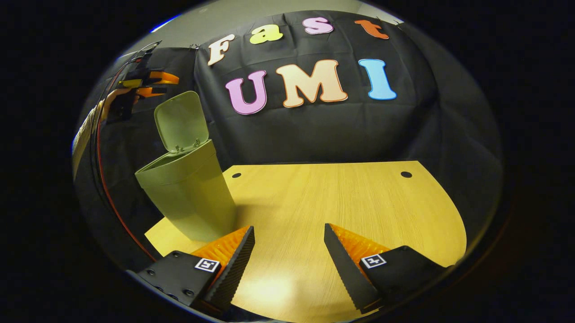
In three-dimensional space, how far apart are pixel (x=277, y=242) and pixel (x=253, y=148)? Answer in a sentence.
The distance from pixel (x=277, y=242) to pixel (x=253, y=148) is 0.701 m.
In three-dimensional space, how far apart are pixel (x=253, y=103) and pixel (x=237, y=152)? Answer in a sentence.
The distance from pixel (x=253, y=103) to pixel (x=237, y=152) is 0.385 m.
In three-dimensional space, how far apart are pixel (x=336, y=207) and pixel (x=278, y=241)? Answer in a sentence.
The distance from pixel (x=336, y=207) to pixel (x=278, y=241) is 0.206 m.
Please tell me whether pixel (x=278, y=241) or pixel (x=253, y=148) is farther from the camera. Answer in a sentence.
Looking at pixel (x=278, y=241) and pixel (x=253, y=148), the one further back is pixel (x=253, y=148).
